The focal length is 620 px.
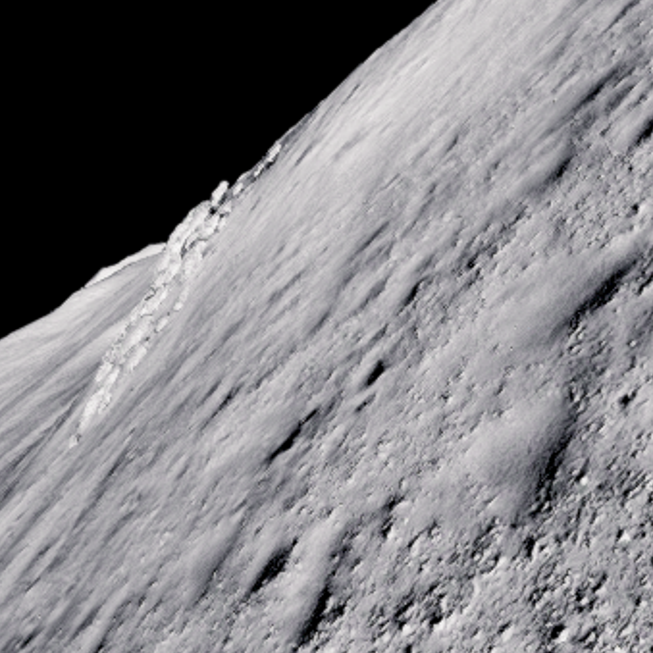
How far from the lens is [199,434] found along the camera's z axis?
1025 cm

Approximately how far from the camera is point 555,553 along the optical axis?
358 centimetres

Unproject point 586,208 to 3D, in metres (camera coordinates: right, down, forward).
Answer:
(2.60, -1.17, 6.00)

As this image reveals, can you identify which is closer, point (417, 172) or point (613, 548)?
point (613, 548)

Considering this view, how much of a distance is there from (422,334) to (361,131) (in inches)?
391

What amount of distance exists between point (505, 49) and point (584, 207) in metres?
7.45

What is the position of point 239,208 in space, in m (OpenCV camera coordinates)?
(-2.83, -3.93, 20.78)

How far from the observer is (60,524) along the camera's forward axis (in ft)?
43.3

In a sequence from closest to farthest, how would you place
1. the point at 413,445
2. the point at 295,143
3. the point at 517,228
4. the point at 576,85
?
the point at 413,445 → the point at 517,228 → the point at 576,85 → the point at 295,143

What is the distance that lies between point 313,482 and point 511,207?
399cm

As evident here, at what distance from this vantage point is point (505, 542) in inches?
155

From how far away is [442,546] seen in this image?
434cm

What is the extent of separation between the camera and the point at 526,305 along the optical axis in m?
5.63

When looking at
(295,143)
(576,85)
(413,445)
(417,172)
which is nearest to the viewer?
(413,445)

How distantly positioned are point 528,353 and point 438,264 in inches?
114

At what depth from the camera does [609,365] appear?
14.1 feet

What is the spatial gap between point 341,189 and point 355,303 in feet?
17.5

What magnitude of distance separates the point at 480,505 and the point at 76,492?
12.1 meters

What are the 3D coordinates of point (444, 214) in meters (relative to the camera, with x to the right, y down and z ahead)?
(1.72, -1.62, 8.85)

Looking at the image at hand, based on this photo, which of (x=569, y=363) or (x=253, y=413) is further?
(x=253, y=413)

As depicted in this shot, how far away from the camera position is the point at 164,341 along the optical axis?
57.8 ft

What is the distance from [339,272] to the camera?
10479 mm

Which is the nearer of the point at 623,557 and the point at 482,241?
the point at 623,557
